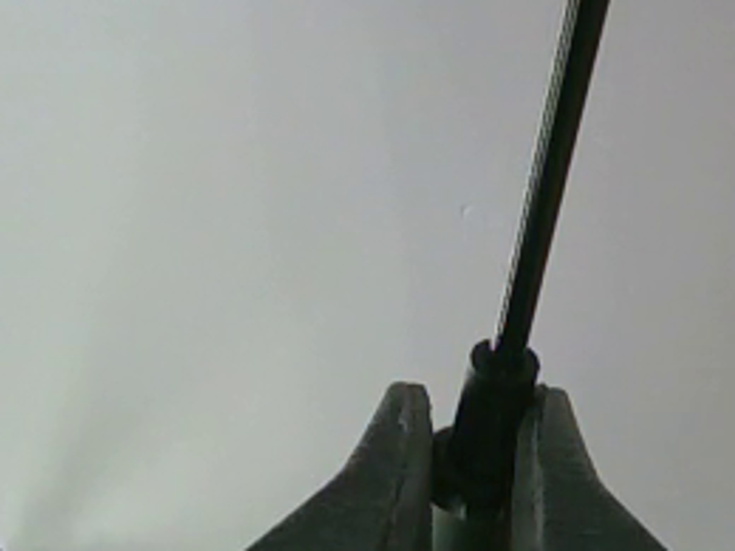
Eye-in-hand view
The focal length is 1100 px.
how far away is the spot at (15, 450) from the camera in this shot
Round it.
39 in
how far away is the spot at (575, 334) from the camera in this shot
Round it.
29 in
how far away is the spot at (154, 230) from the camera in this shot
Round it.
32 in
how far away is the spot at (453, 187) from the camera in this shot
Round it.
28 in
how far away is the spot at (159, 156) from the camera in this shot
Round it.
31 in
